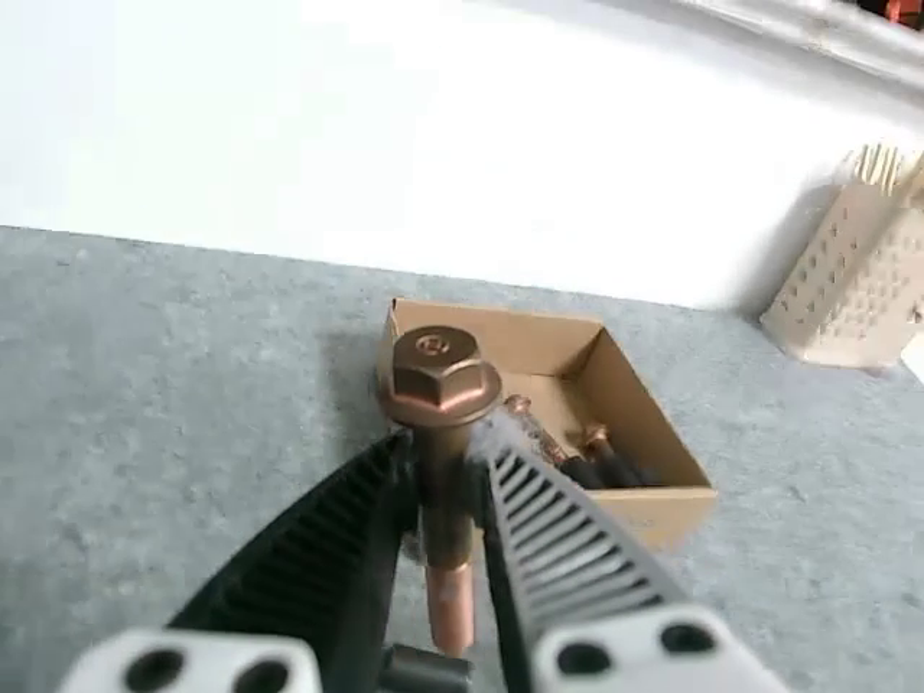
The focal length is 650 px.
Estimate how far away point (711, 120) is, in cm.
52.0
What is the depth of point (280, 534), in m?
0.100
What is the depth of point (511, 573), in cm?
9.0
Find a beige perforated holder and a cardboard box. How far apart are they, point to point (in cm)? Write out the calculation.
Beige perforated holder: at (848, 306), depth ~ 58.7 cm
Cardboard box: at (563, 361), depth ~ 46.1 cm
Offset across the image ~ 27.8 cm
Depth offset = 58.7 - 46.1 = 12.6 cm
Straight-line distance = sqrt(offset across the image**2 + depth offset**2) = sqrt(27.8**2 + 12.6**2) = 30.5 cm
